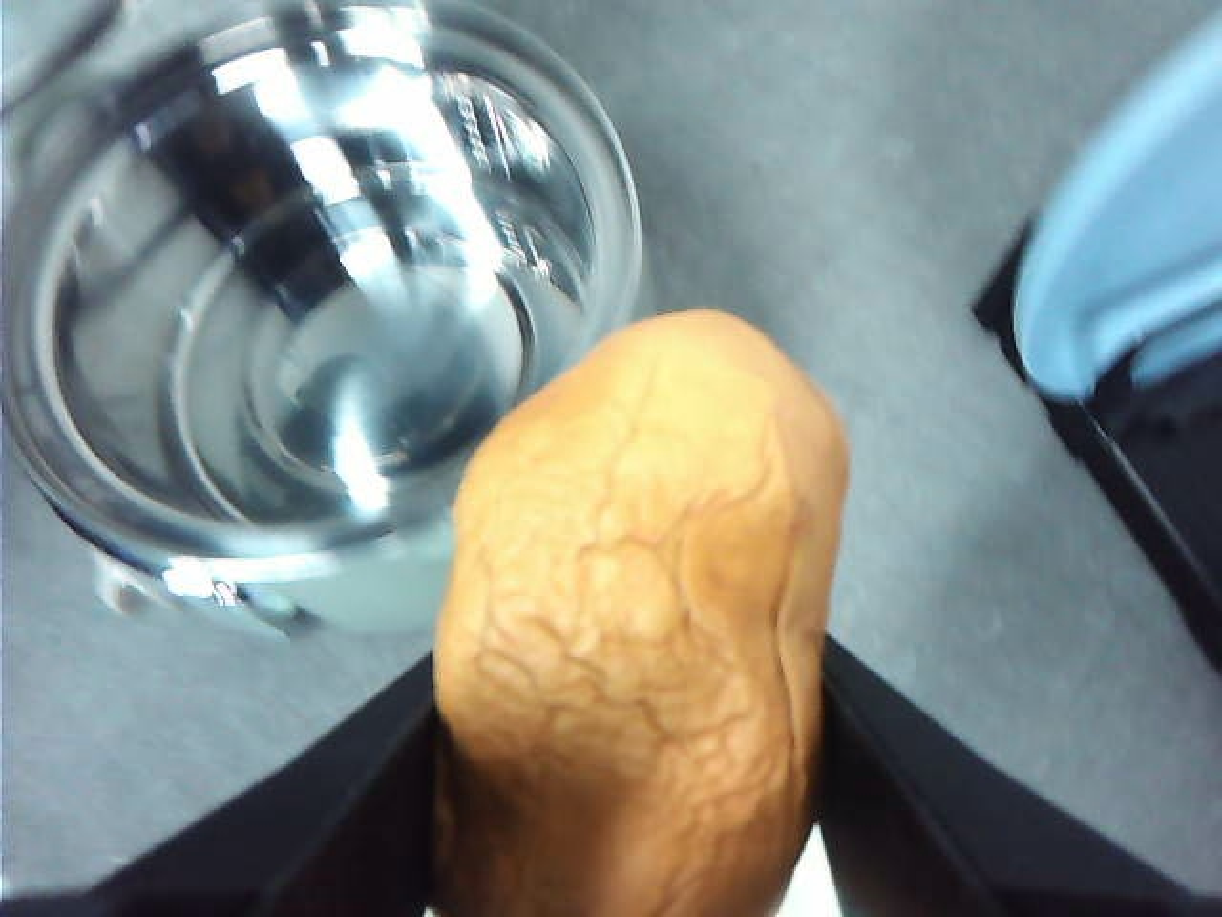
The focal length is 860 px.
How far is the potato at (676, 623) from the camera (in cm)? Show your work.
Actual span ≈ 4.4 cm
Edge pixels: (446, 600), (822, 638)
Apparent span = √((822 − 446)² + (638 − 600)²) = 378 px
Depth = focal length × actual span ÷ apparent span = 860 × 4.4 ÷ 378 = 10.0 cm
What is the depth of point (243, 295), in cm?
41.0
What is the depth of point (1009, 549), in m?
0.398
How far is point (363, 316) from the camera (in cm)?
42.2
